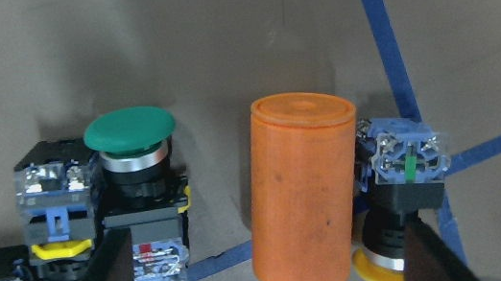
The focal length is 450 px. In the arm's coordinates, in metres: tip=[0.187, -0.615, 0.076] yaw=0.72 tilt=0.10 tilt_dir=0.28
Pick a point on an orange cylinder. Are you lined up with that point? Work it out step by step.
Orange cylinder: pixel (301, 194)
Where the gripper would land: (249, 188)
Error right in the image ≈ 0.020 m
Error up in the image ≈ 0.002 m
Image right, in the arm's axes = (cos(yaw), sin(yaw)) = (cos(0.72), sin(0.72)) = (0.752, 0.659)
Image up, in the arm's axes = (-sin(yaw), cos(yaw)) = (-0.659, 0.752)
Move = error right × image right + error up × image up = 0.020 × (0.752, 0.659) + 0.002 × (-0.659, 0.752) = (0.014, 0.015) m
Goal = tip + move = (0.187, -0.615) + (0.014, 0.015) = (0.201, -0.600) m
Distance to move = √(0.014² + 0.015²) = 0.021 m
Lined up (within 0.02 m)? 0.021 ≥ 0.02, so no
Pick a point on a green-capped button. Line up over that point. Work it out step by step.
Green-capped button: pixel (130, 131)
Where the gripper would land: (249, 188)
Error right in the image ≈ -0.052 m
Error up in the image ≈ 0.031 m
Image right, in the arm's axes = (cos(yaw), sin(yaw)) = (cos(0.72), sin(0.72)) = (0.752, 0.659)
Image up, in the arm's axes = (-sin(yaw), cos(yaw)) = (-0.659, 0.752)
Move = error right × image right + error up × image up = -0.052 × (0.752, 0.659) + 0.031 × (-0.659, 0.752) = (-0.060, -0.011) m
Goal = tip + move = (0.187, -0.615) + (-0.060, -0.011) = (0.127, -0.626) m
Distance to move = √((-0.060)² + (-0.011)²) = 0.061 m
Lined up already (within 0.02 m)? 0.061 ≥ 0.02, so no
